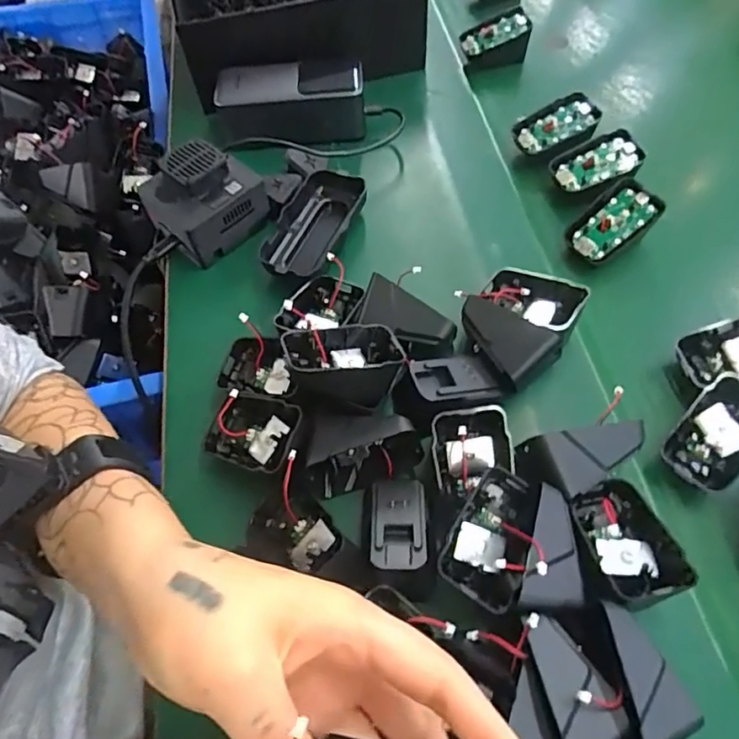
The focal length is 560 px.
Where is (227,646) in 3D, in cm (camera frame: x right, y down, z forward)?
(-4.6, 9.0, 18.1)

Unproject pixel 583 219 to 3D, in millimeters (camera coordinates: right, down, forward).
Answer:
(169, -119, 443)

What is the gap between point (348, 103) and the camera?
1.615ft

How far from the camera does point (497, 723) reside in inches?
7.23

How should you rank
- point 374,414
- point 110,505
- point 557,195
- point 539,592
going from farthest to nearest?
point 557,195
point 374,414
point 539,592
point 110,505

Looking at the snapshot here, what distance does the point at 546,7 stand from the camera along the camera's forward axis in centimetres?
105.2

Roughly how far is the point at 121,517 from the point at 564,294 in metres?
0.297

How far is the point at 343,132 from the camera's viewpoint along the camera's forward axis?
0.519 metres

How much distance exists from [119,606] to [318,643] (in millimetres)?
83

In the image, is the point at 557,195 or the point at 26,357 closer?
the point at 26,357

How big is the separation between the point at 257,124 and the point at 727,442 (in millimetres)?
465

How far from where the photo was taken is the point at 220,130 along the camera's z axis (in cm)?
55.0

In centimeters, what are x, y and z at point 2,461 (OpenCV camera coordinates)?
(-15.6, 3.9, 23.8)

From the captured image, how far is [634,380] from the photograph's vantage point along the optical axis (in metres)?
0.407

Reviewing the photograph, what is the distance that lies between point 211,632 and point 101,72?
73.7 cm

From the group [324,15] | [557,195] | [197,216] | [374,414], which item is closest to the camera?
[374,414]

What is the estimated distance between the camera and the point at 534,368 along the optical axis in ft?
1.181

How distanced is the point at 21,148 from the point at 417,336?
0.458 m

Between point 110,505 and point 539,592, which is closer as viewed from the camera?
point 110,505

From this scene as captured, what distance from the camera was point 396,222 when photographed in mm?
499

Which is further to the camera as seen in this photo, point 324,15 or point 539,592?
point 324,15

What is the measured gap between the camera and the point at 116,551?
8.78 inches
